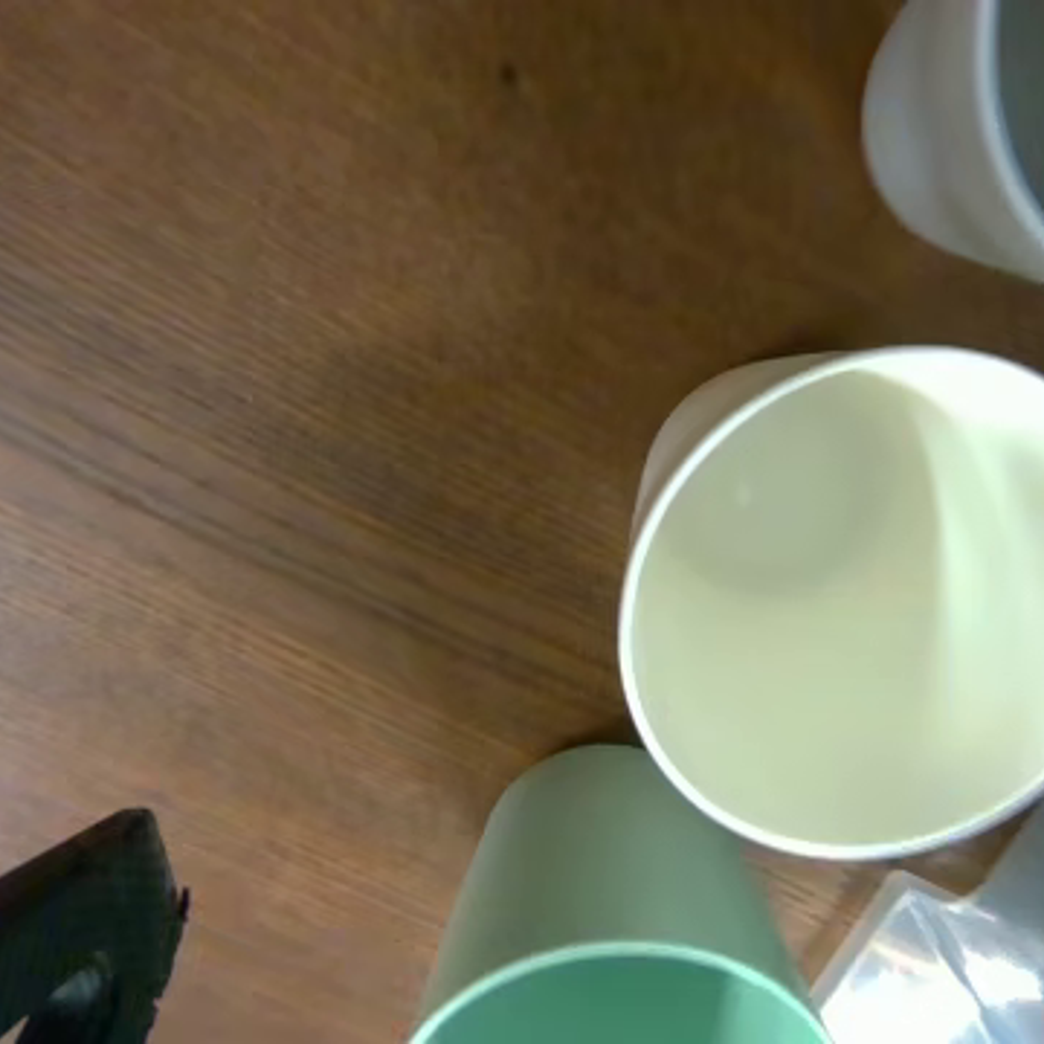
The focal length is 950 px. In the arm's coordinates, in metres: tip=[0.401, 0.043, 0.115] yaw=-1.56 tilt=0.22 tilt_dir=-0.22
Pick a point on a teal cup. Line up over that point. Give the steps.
Teal cup: pixel (613, 946)
Spot straight below the gripper: (596, 545)
Offset right in the picture ~ 0.002 m
Offset up in the picture ~ -0.042 m
Picture right, in the arm's axes = (cos(yaw), sin(yaw)) = (cos(-1.56), sin(-1.56)) = (0.011, -1.000)
Picture up, in the arm's axes = (-sin(yaw), cos(yaw)) = (1.000, 0.011)
Move = offset right * picture right + offset up * picture up = 0.002 * (0.011, -1.000) + (-0.042) * (1.000, 0.011) = (-0.042, -0.002) m
New position = tip + move = (0.401, 0.043) + (-0.042, -0.002) = (0.359, 0.041) m
Distance to move = sqrt((-0.042)**2 + (-0.002)**2) = 0.042 m
Lined up to begin with (within 0.02 m)? 0.042 >= 0.02, so no
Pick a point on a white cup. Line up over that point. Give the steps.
White cup: pixel (885, 622)
Spot straight below the gripper: (596, 545)
Offset right in the picture ~ 0.060 m
Offset up in the picture ~ -0.011 m
Picture right, in the arm's axes = (cos(yaw), sin(yaw)) = (cos(-1.56), sin(-1.56)) = (0.011, -1.000)
Picture up, in the arm's axes = (-sin(yaw), cos(yaw)) = (1.000, 0.011)
Move = offset right * picture right + offset up * picture up = 0.060 * (0.011, -1.000) + (-0.011) * (1.000, 0.011) = (-0.010, -0.060) m
New position = tip + move = (0.401, 0.043) + (-0.010, -0.060) = (0.391, -0.017) m
Distance to move = sqrt((-0.010)**2 + (-0.060)**2) = 0.061 m
Lined up to begin with (within 0.02 m)? 0.061 >= 0.02, so no
